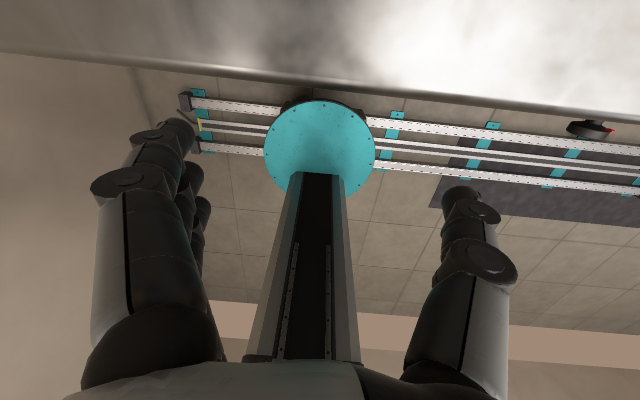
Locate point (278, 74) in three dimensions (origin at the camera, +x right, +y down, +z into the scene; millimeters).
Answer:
(-34, -102, 196)

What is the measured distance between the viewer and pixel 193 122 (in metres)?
1.106

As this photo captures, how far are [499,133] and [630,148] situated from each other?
2.013 feet

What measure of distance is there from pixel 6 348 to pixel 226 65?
3.444 ft

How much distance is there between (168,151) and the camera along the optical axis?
90mm

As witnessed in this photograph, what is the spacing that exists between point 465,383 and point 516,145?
1.433 m

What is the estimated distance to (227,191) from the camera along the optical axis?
135.2 centimetres

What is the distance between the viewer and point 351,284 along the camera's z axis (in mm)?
588

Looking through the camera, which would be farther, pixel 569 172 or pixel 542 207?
pixel 542 207

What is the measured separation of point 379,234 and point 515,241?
0.849 meters

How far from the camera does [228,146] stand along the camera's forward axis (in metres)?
1.150

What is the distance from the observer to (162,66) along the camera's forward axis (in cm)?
19.7

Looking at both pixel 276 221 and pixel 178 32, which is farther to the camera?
pixel 276 221

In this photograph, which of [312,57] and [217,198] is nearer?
[312,57]

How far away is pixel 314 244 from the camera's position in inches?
26.04

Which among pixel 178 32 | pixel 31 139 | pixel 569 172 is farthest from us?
pixel 569 172

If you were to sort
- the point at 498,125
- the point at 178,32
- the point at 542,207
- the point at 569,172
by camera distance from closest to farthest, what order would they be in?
the point at 178,32 < the point at 498,125 < the point at 569,172 < the point at 542,207

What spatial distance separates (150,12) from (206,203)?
0.151 metres

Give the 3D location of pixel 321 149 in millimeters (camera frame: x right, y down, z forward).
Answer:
(6, -192, 919)

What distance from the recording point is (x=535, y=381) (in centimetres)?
234.0

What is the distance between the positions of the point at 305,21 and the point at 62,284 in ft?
3.692

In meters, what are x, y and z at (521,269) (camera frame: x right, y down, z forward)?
(1.383, 0.477, 1.662)

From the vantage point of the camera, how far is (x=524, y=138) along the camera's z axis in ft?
3.558
